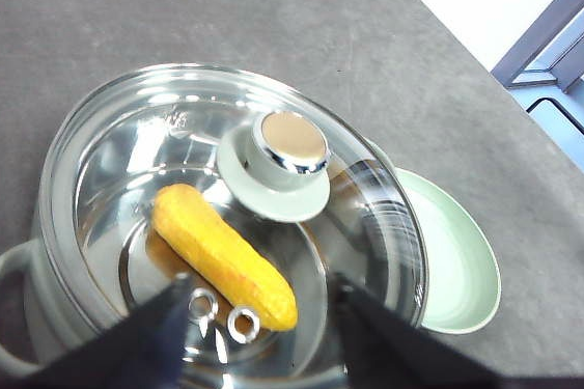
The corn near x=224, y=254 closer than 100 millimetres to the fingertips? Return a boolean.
false
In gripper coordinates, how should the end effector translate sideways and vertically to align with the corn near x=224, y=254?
left 26 millimetres, then down 81 millimetres
